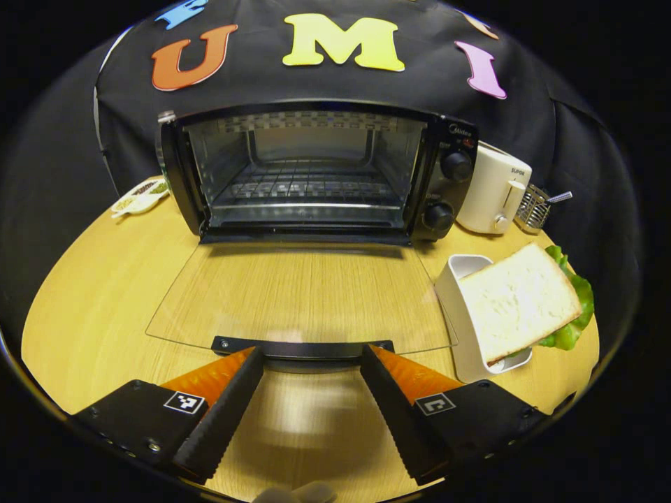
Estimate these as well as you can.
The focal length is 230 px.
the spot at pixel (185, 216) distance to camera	229 mm
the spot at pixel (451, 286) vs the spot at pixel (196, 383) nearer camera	The spot at pixel (196, 383)
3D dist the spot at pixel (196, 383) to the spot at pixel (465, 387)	130 mm
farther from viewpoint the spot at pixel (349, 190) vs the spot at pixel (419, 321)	The spot at pixel (349, 190)
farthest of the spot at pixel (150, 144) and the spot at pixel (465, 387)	The spot at pixel (150, 144)
